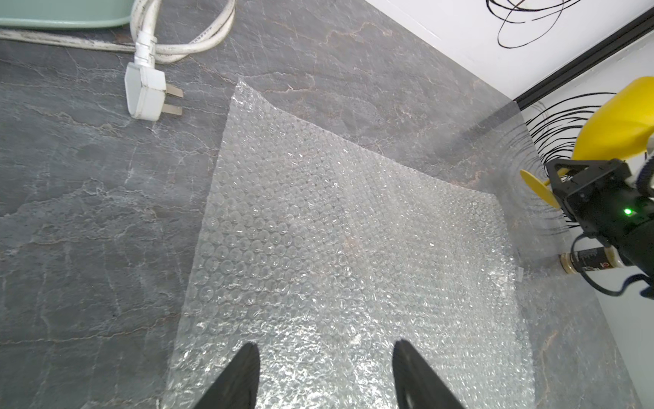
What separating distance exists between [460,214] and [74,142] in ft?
1.387

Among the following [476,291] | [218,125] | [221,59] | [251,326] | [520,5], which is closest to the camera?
[251,326]

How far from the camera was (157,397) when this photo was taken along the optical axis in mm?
144

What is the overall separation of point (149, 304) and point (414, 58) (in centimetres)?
52.0

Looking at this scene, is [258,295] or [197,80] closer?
[258,295]

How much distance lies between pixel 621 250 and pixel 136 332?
48.5cm

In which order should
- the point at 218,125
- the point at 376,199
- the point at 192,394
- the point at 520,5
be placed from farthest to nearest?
the point at 520,5 → the point at 376,199 → the point at 218,125 → the point at 192,394

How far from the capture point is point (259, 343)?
0.180m

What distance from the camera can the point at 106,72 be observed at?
18.6 centimetres

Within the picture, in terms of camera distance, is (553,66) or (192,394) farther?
(553,66)

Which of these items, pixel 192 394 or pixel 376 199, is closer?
pixel 192 394

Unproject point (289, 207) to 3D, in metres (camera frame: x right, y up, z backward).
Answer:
(-0.034, -0.003, -0.229)

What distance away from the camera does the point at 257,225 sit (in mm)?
208

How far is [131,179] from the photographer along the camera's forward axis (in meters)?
0.172

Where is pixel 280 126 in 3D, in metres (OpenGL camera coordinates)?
(-0.047, 0.072, -0.253)

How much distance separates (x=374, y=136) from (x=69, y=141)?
28.7 centimetres

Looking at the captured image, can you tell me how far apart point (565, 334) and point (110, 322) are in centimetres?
61.1

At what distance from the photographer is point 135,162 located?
0.177 meters

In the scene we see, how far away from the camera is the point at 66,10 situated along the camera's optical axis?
0.165 meters

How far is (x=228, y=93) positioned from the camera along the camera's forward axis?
23.5cm

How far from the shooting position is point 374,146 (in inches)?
12.67

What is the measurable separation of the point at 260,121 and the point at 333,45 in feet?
0.608

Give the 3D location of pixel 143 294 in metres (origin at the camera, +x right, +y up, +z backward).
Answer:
(-0.114, -0.053, -0.155)
